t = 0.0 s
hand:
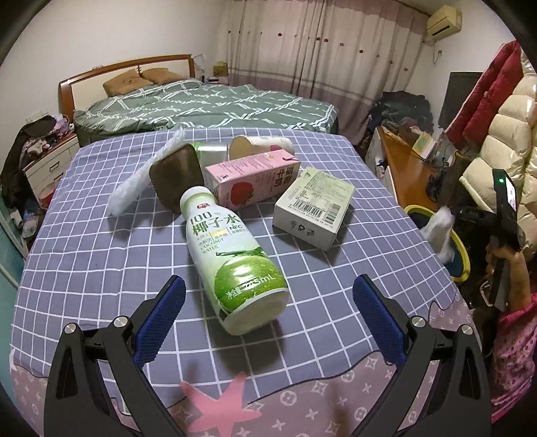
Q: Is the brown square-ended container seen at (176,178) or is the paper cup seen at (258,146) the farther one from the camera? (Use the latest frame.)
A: the paper cup
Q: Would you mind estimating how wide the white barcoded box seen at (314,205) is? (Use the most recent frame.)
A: around 2.9 inches
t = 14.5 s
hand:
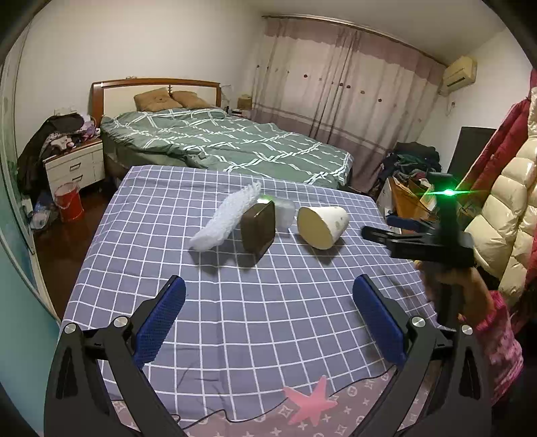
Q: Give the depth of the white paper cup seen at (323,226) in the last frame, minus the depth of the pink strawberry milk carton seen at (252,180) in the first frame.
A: 3.7 inches
